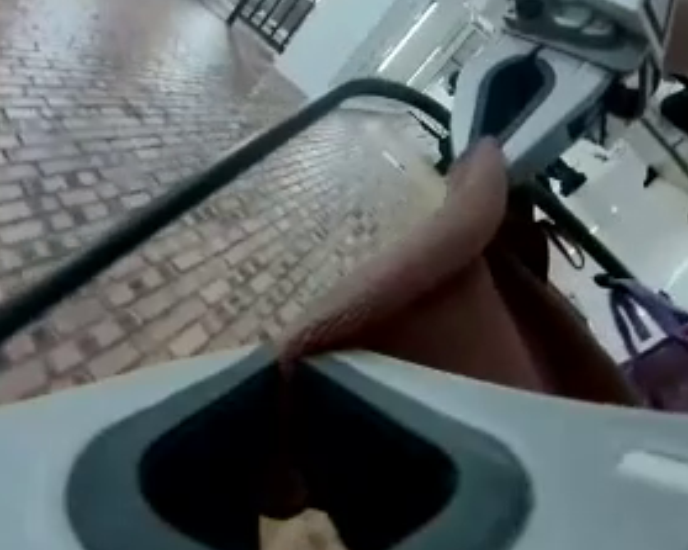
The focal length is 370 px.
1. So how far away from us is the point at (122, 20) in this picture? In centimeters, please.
approx. 160 centimetres
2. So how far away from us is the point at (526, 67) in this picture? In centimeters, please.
approx. 22 centimetres
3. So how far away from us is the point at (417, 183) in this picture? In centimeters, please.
approx. 381 centimetres
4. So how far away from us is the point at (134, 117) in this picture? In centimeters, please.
approx. 120 centimetres
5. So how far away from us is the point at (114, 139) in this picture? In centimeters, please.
approx. 105 centimetres
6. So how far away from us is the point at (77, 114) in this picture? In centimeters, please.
approx. 98 centimetres
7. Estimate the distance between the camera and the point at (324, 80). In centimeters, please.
approx. 325 centimetres
